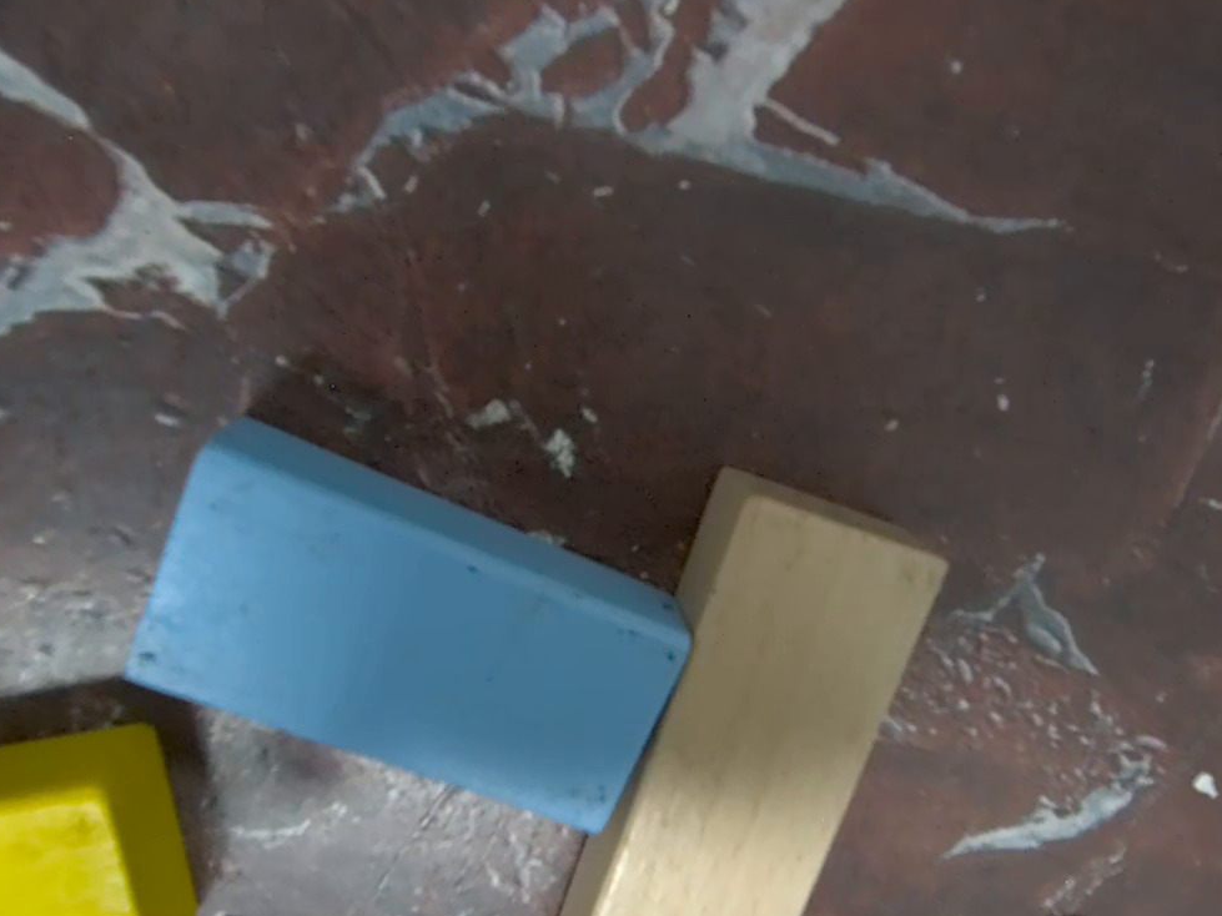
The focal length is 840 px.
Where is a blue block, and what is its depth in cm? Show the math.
Location: (360, 615)
Edge pixels: (167, 542), (662, 707)
Span in the image = sqrt((662 - 167)^2 + (707 - 542)^2) = 522 px
True span: about 6.0 cm
Distance = focal length * true span / span in the image = 840 * 6.0 / 522 = 9.7 cm
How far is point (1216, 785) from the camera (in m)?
0.145
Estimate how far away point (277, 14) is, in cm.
9.5
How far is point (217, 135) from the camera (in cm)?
9.7
